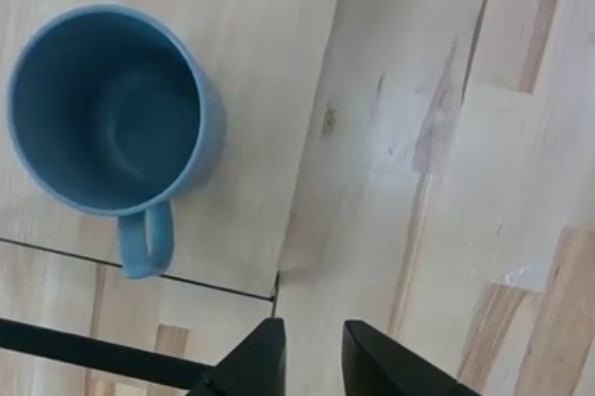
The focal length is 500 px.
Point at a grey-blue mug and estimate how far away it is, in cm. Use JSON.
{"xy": [116, 105], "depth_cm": 29.4}
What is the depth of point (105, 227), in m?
0.308
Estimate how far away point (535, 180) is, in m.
0.337
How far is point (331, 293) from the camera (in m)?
0.357
